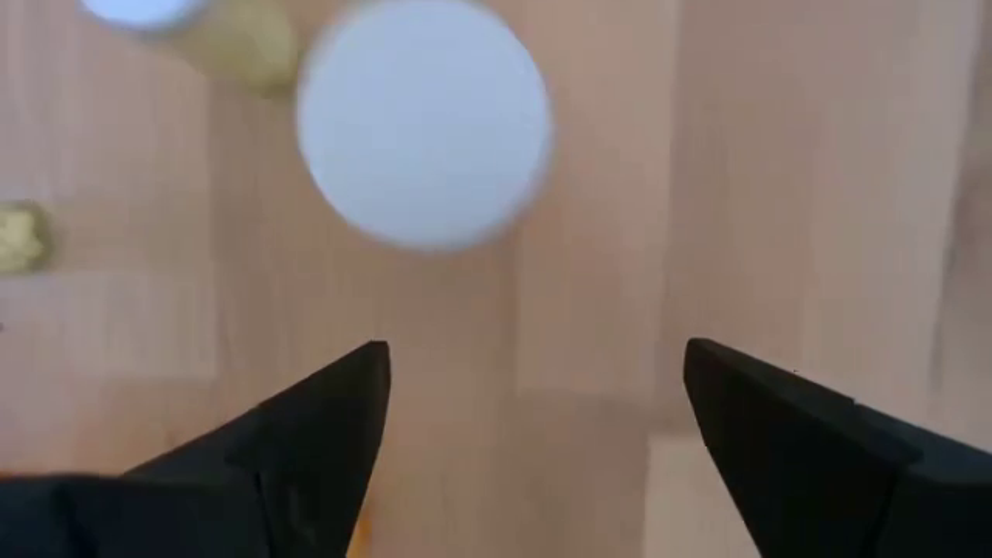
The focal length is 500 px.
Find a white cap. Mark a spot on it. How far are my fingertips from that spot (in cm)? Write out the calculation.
Where the fingertips would meet: pixel (542, 361), depth ≈ 10.9 cm
White cap: pixel (422, 143), depth ≈ 8.9 cm
Ahead = object depth − fingertip depth = 8.9 − 10.9 = -2.0 cm
Right of the fingertips ≈ -2.3 cm
Down from the fingertips ≈ -4.2 cm
Total distance = √(ahead² + right² + down²) = √((-2.0)² + (-2.3)² + (-4.2)²) = 5.2 cm
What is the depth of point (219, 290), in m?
0.158
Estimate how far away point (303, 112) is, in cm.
8.8
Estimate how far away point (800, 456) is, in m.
0.071
